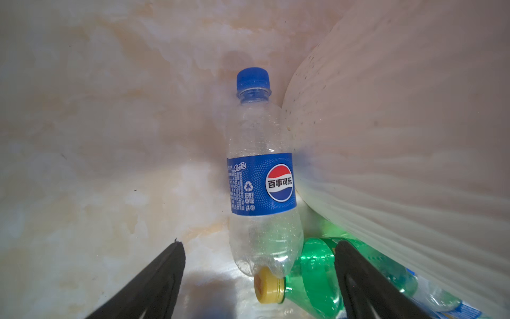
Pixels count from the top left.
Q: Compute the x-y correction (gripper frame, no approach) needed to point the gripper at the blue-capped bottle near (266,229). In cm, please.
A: 0.8 cm right / 2.3 cm down.
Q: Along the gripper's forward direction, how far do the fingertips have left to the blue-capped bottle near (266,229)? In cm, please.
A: 3.5 cm.
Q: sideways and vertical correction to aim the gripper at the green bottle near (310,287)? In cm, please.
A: 4.6 cm right / 7.7 cm down.
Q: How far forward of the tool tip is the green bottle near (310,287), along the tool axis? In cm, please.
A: 2.6 cm.
